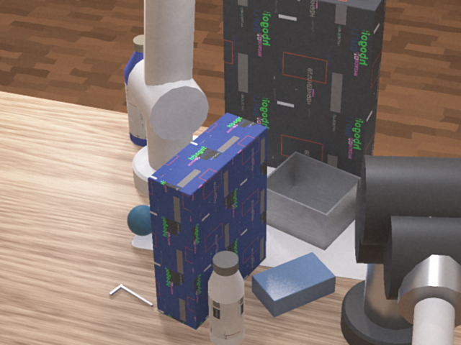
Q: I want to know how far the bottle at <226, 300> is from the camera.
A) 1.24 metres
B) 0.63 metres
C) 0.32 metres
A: A
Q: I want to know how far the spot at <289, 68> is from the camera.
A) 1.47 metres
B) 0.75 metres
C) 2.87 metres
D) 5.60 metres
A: A
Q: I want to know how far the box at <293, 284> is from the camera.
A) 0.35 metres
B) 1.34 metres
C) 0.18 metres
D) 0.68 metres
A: B
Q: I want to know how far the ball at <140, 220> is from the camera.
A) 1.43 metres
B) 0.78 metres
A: A
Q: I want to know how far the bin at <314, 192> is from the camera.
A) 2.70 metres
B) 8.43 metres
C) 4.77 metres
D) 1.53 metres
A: D
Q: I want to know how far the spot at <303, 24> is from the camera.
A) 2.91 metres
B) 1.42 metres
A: B
